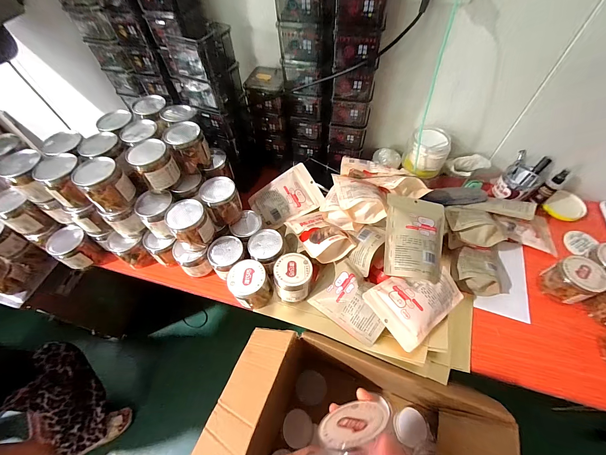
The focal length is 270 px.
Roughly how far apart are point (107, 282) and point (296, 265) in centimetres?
99.4

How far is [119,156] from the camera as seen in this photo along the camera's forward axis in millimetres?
584

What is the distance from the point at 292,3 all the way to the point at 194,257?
1.796 ft

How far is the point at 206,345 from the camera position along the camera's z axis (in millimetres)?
1249

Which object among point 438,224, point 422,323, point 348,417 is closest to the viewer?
point 348,417

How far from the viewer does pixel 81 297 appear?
1.05 m

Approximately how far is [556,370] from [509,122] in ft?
1.82

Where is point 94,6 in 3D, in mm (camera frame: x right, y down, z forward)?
(-470, -499, 606)

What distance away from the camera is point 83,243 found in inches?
25.33

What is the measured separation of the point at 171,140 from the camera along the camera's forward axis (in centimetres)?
57.6

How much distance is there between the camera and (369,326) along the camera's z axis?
0.55 metres

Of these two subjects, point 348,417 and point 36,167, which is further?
point 36,167

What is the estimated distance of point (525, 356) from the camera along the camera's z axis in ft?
1.80

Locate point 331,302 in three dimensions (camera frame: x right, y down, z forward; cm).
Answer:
(6.3, 16.6, 59.0)

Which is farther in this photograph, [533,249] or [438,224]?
[533,249]

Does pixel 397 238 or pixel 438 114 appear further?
pixel 438 114

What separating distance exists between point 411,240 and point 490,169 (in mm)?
418

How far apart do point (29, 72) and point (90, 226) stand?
2.573ft

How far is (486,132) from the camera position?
2.313ft

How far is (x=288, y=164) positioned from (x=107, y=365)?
4.211ft

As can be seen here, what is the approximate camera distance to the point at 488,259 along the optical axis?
0.63 metres

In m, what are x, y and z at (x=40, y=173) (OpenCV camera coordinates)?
(-0.529, -0.108, 0.540)

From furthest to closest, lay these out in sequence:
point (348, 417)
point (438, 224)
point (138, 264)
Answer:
point (138, 264) → point (438, 224) → point (348, 417)
